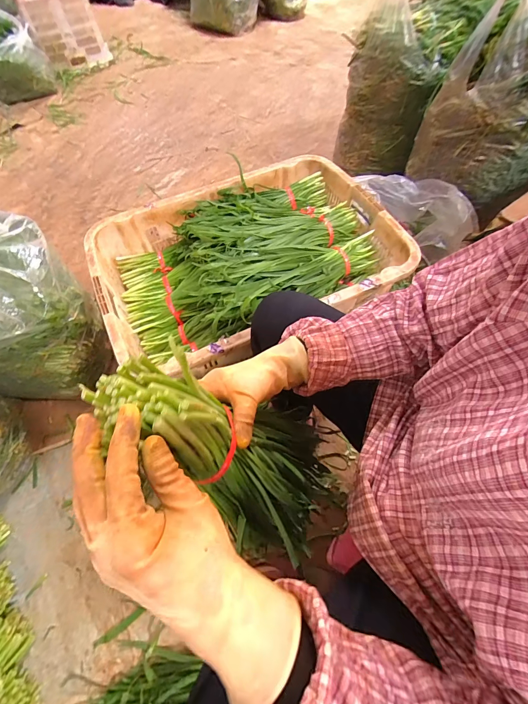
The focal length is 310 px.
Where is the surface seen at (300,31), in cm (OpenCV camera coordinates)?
(23.7, -209.8, 195.0)

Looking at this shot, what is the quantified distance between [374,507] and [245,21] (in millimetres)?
2821

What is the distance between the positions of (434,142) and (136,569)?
116.0 centimetres

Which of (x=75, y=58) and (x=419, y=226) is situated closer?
(x=419, y=226)

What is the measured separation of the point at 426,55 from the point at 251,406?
121.1 centimetres

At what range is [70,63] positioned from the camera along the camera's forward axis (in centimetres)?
178.5

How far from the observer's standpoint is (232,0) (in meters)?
1.867

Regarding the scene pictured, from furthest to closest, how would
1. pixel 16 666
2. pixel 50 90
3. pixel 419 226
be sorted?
pixel 50 90
pixel 419 226
pixel 16 666

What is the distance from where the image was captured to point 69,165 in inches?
54.43

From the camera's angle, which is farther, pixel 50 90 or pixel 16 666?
pixel 50 90

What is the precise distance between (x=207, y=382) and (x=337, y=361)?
0.162 m

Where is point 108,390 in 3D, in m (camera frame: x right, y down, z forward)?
(-0.134, 0.032, 0.265)

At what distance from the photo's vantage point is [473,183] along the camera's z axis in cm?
89.8

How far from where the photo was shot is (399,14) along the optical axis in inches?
35.26

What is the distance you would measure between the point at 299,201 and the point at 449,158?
46.8cm

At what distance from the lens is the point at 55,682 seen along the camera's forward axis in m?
0.622

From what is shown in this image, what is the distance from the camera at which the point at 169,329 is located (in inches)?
29.28

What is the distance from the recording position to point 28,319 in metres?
0.637

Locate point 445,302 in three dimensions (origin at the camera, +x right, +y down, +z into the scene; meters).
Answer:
(0.192, -0.053, 0.335)

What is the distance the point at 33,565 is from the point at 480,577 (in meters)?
0.897

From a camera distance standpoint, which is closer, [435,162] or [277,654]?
[277,654]

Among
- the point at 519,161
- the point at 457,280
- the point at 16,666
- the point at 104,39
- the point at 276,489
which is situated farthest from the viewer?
the point at 104,39

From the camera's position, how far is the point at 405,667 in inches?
10.00
